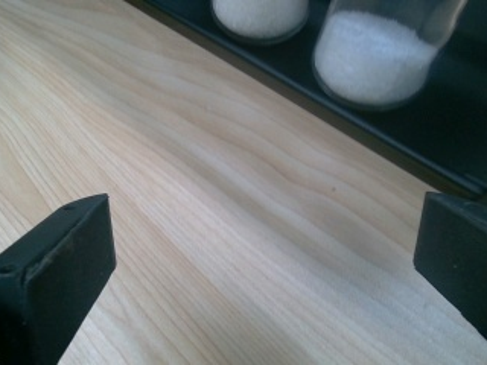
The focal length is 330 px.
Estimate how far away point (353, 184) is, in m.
0.175
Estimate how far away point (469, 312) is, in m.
0.075
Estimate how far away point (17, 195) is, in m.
0.169
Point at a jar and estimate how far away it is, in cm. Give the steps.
Pixel: (384, 37)
Opposite edges: (314, 54), (436, 54)
Apparent size = 436 - 314 = 122 px
Real size ≈ 6.1 cm
Depth = focal length · real size / apparent size = 330 · 6.1 / 122 = 16.5 cm
